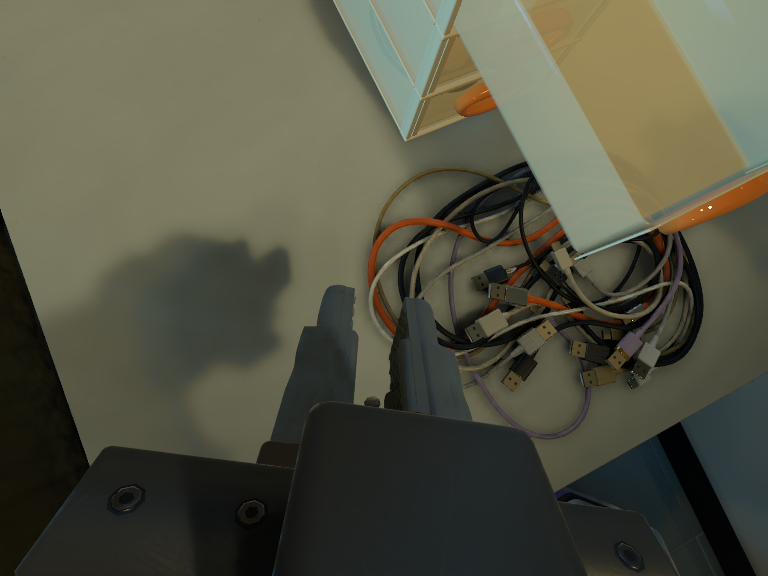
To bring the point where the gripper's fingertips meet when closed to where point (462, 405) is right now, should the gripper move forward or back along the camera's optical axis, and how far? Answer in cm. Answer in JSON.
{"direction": "back", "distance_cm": 5.2}

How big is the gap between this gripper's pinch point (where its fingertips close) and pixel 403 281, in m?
0.178

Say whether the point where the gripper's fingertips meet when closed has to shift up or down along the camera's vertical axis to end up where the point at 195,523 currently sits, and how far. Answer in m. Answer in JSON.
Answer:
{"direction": "down", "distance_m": 0.020}

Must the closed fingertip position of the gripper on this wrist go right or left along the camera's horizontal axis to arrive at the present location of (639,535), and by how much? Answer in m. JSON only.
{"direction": "right", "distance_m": 0.048}

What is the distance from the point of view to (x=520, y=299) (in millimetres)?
324

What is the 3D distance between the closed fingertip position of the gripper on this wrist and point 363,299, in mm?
176

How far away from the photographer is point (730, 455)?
0.946 meters

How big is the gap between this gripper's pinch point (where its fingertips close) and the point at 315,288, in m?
0.179

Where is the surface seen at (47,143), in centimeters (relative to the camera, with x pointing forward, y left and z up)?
(31.9, 26.1, 11.2)

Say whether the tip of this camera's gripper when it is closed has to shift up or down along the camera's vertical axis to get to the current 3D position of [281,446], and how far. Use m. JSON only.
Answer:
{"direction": "down", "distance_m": 0.018}

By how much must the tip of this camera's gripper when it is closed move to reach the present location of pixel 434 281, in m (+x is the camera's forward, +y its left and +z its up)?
(0.169, -0.044, 0.018)

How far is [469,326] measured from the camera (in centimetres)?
31.7

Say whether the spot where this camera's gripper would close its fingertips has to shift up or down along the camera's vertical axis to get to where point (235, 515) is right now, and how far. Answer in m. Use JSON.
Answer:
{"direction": "down", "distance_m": 0.020}

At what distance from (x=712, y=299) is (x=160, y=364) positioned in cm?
47.4

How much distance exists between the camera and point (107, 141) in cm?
32.6

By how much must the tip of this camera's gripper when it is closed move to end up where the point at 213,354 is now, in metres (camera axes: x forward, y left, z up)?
(0.153, 0.125, -0.037)

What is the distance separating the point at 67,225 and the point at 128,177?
5.7 centimetres

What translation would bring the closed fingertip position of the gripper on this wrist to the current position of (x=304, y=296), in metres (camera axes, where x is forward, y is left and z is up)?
(0.169, 0.059, 0.007)

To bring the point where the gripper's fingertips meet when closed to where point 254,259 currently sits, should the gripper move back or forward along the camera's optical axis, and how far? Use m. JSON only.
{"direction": "forward", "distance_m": 0.169}

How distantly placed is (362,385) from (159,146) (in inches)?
9.88
